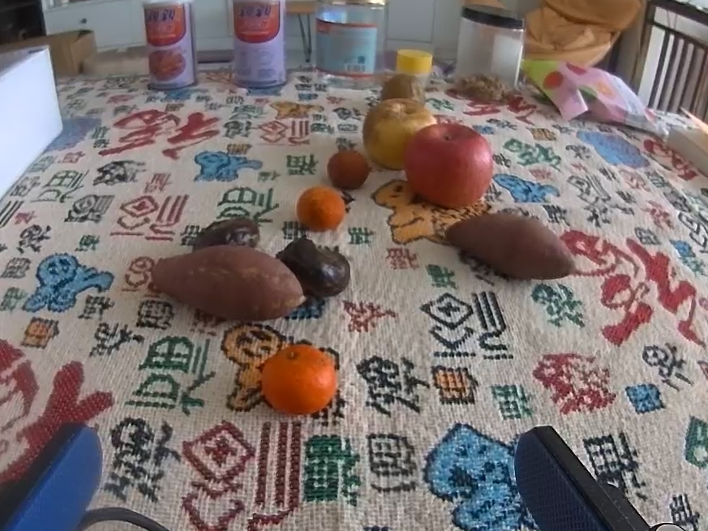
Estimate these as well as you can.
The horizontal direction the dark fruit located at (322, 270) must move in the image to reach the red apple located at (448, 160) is right.
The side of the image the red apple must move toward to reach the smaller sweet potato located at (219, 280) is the left.
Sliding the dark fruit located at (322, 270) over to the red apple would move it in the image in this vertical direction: up.
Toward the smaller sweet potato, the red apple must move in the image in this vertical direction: down.
